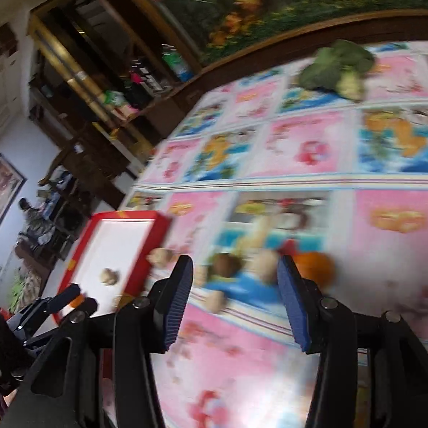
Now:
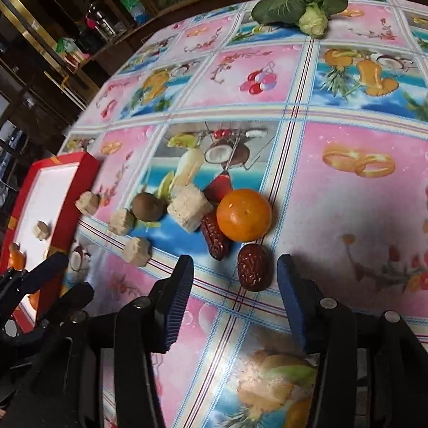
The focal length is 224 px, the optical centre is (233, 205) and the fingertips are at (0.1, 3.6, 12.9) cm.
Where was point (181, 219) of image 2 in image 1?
[258, 276]
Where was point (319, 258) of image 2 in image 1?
[369, 302]
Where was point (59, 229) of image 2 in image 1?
[132, 279]
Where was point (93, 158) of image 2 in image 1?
[162, 216]
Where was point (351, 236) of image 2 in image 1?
[393, 282]
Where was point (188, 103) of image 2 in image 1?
[252, 172]
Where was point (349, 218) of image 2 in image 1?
[392, 268]
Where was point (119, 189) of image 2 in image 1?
[194, 248]
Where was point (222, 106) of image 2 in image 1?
[283, 176]
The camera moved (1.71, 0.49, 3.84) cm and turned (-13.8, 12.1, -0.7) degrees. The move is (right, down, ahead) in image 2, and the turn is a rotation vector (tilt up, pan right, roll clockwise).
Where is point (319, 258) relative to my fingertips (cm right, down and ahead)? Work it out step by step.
In image 1: (369, 302)
Lens distortion: too large to triangulate
Depth by eye ≈ 12.0 cm
Right of the camera ≈ 5.0 cm
Down from the camera ≈ 3.1 cm
From the fingertips = (right, down, depth) - fingertips = (5.0, 3.1, 12.0) - (0.1, 3.6, 12.9) = (4.9, -0.5, -0.9) cm
Would closing now pinch that exact spot? maybe
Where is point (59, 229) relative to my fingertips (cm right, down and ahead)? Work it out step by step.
In image 1: (132, 279)
Lens distortion: too large to triangulate
Depth by eye ≈ 19.7 cm
Right of the camera ≈ -20.0 cm
Down from the camera ≈ 2.8 cm
From the fingertips = (right, down, depth) - fingertips = (-20.0, 2.8, 19.7) - (0.1, 3.6, 12.9) = (-20.1, -0.8, 6.8) cm
Would closing now pinch that exact spot? no
